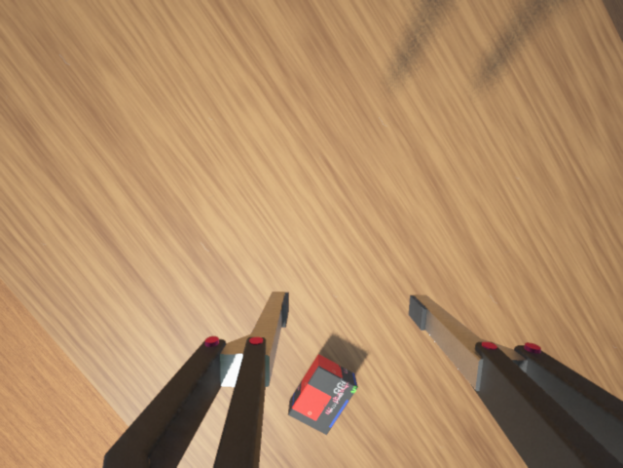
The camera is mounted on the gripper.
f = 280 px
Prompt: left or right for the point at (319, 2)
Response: left

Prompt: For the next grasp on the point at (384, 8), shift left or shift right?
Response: right

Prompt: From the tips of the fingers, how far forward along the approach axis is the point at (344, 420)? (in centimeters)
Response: roughly 13.3 centimeters

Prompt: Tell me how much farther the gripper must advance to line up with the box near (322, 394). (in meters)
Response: roughly 0.111 meters

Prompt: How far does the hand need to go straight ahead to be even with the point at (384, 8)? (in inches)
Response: roughly 5.4 inches

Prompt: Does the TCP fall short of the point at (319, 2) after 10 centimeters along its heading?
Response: yes

